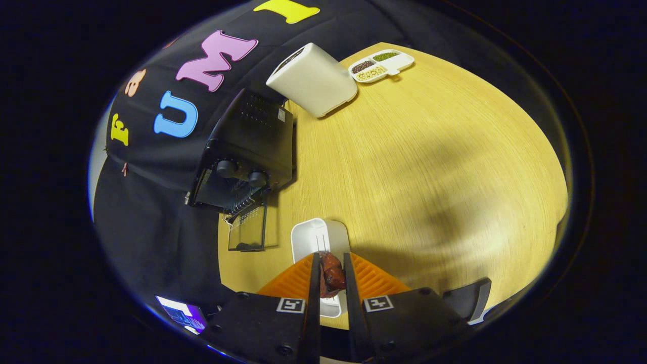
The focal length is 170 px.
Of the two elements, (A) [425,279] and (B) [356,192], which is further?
(B) [356,192]

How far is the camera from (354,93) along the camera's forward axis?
29.2cm

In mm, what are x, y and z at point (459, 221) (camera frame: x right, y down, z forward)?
(144, 41, 137)

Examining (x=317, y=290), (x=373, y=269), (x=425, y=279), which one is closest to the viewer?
(x=317, y=290)

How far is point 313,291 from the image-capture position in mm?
81

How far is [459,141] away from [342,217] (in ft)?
0.687

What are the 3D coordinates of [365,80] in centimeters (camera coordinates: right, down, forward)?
(8.3, -27.7, 28.6)

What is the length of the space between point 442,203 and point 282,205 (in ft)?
1.010

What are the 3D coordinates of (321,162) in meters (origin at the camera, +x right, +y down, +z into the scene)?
(-0.014, -0.058, 0.314)

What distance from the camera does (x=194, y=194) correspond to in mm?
316

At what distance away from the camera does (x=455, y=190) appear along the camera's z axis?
5.88 inches

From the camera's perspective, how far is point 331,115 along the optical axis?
34.0cm

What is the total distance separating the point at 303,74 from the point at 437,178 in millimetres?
291

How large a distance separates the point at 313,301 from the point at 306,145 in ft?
1.161

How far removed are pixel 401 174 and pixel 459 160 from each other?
0.275ft

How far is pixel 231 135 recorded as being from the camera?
0.795ft

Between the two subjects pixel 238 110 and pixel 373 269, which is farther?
pixel 238 110

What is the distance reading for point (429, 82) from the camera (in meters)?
0.193

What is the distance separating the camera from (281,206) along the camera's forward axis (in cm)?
36.3

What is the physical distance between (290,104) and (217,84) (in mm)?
439

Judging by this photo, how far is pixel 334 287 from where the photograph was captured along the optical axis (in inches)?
4.34

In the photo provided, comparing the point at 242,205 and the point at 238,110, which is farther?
the point at 242,205

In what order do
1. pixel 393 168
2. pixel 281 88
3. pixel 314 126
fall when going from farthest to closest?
pixel 314 126
pixel 281 88
pixel 393 168
